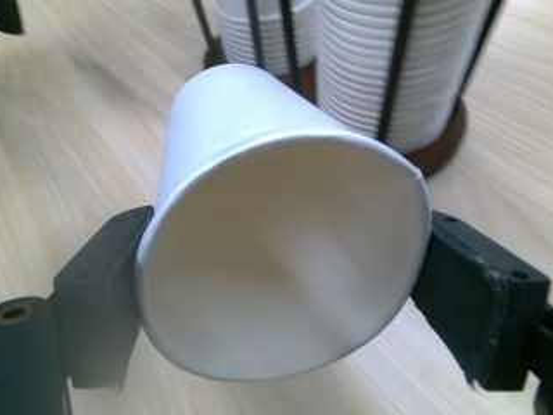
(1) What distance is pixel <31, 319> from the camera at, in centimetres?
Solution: 5.7 cm
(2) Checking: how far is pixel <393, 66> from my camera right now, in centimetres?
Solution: 15.4 cm
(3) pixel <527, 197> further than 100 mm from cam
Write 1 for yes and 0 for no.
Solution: 1
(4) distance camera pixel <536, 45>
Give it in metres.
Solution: 0.269 m
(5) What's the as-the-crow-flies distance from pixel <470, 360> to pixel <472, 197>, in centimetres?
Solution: 15.1 cm
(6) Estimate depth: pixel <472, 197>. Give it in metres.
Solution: 0.210 m
